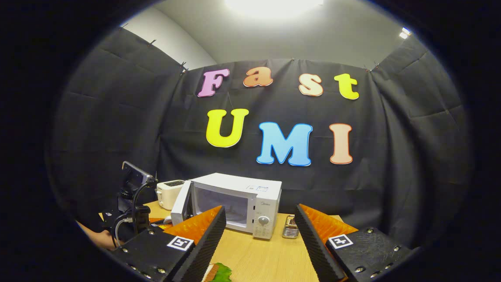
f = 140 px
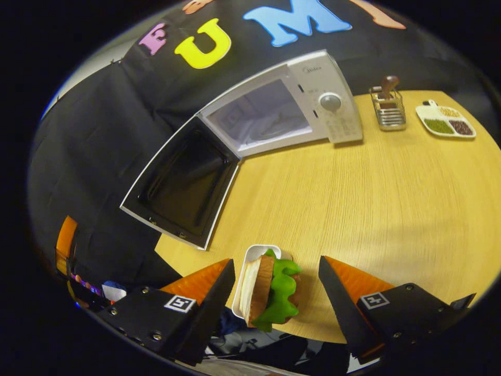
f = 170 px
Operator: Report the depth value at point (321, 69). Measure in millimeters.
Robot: 207 mm
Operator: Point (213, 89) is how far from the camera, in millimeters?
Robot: 701 mm
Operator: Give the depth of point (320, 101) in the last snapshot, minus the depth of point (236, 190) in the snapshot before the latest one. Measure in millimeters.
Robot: -237 mm
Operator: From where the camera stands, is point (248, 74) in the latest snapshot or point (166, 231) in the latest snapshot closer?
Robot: point (166, 231) in the latest snapshot
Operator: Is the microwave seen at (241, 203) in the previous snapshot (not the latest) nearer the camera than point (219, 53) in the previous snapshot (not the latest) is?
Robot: yes
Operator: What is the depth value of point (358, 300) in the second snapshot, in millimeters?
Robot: 58 mm
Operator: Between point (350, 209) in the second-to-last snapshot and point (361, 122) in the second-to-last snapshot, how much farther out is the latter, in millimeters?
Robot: 97 mm
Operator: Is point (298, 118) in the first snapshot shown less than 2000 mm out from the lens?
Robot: yes
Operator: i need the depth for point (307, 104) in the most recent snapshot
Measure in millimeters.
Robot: 312 mm
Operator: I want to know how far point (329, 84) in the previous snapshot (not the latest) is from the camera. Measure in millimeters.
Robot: 849 mm
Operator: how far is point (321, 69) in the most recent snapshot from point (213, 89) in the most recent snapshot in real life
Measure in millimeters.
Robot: 668 mm
